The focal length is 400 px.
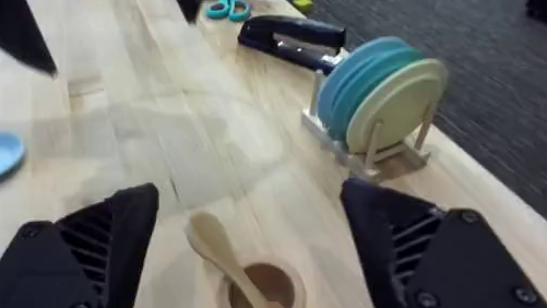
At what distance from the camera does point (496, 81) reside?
190.7 centimetres

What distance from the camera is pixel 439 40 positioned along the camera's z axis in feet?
7.076

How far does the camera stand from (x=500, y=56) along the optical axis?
81.30 inches

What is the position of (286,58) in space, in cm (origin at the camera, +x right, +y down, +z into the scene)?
(1.8, -13.9, 58.4)

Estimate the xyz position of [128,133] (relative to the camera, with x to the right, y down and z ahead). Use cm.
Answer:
(-17.1, -2.4, 46.1)

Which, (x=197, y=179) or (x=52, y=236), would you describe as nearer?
(x=52, y=236)

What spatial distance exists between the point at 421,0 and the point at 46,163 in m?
2.551

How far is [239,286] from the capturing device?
0.276 meters

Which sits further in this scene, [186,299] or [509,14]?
[509,14]

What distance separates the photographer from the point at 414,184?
41.9 centimetres

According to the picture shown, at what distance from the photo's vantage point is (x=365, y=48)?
1.239 feet

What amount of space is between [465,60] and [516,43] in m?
0.369

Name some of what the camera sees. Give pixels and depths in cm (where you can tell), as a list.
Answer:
- wooden spoon (214, 245)
- container (263, 295): 29.2 cm

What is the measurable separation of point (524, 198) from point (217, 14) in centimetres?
127.2

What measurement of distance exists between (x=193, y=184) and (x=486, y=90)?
1806mm

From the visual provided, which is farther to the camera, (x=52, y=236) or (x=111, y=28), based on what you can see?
(x=111, y=28)

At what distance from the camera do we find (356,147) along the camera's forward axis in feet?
1.326

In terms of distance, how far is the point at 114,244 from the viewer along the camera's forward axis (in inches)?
5.59
